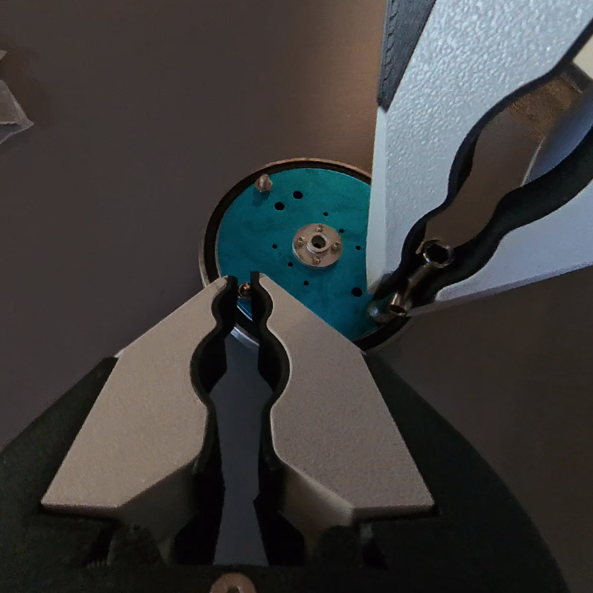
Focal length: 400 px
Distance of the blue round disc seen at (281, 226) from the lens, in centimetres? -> The blue round disc seen at (281, 226) has a depth from the camera of 16.8 centimetres.
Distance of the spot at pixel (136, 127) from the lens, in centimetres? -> The spot at pixel (136, 127) has a depth from the camera of 21.2 centimetres.
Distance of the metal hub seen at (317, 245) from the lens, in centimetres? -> The metal hub seen at (317, 245) has a depth from the camera of 16.8 centimetres.
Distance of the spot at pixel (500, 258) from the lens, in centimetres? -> The spot at pixel (500, 258) has a depth from the camera of 10.9 centimetres.
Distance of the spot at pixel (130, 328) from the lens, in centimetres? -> The spot at pixel (130, 328) has a depth from the camera of 16.6 centimetres.
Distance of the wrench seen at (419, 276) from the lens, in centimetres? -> The wrench seen at (419, 276) has a depth from the camera of 12.4 centimetres.
